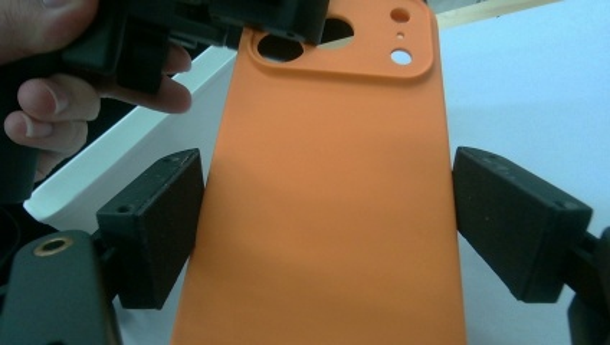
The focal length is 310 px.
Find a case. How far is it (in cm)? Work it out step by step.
Position in the image: (324, 216)
Edges: (210, 172), (451, 172)
Apparent size = 451 - 210 = 241 px
Real size ≈ 6.9 cm
Distance from the camera = focal length × real size / apparent size = 310 × 6.9 / 241 = 8.9 cm
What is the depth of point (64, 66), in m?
0.133
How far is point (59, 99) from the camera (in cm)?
12.7
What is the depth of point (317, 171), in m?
0.089
